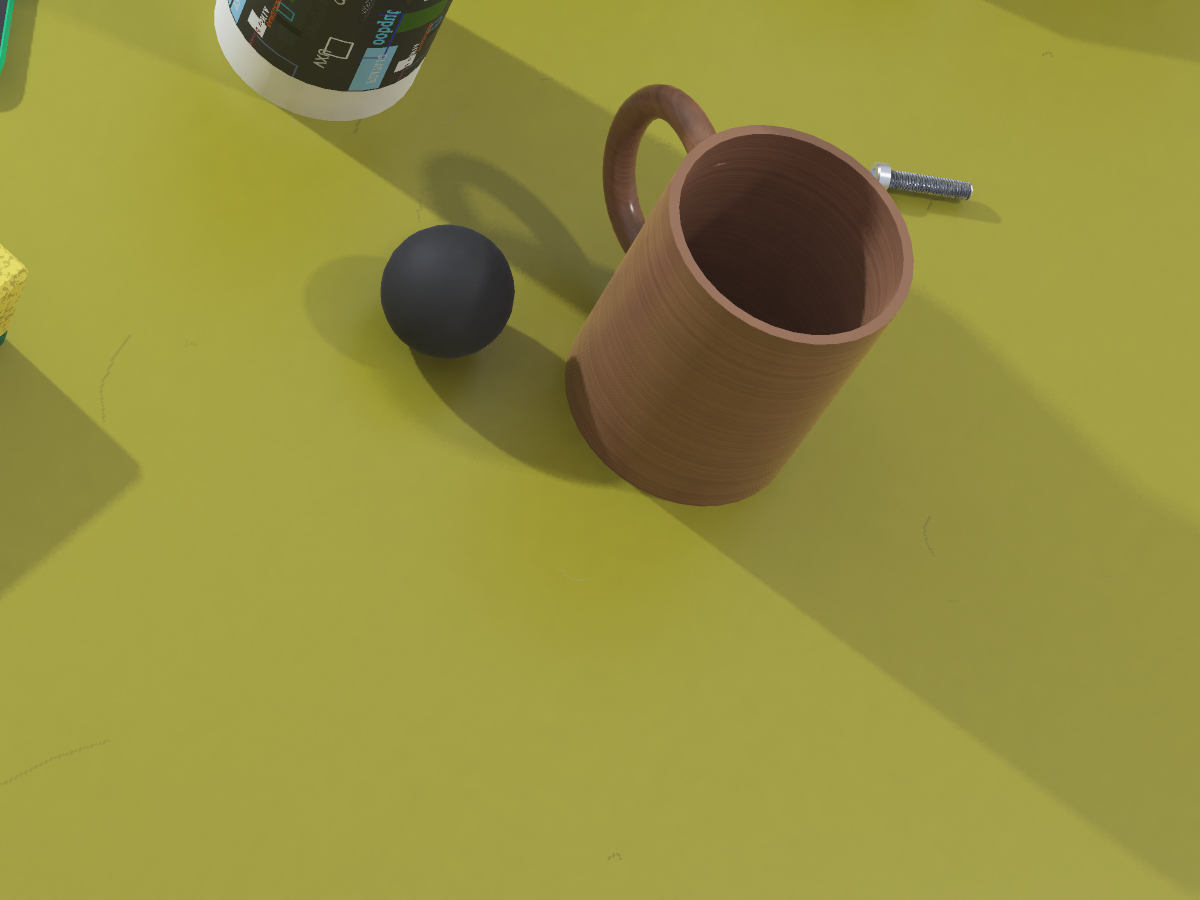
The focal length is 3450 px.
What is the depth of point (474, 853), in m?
0.918
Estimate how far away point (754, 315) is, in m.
1.028
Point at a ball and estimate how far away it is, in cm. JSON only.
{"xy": [447, 291], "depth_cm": 96.7}
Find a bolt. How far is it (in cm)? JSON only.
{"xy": [920, 182], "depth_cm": 108.5}
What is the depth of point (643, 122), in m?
0.993
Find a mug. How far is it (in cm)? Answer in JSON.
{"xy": [699, 357], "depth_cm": 94.4}
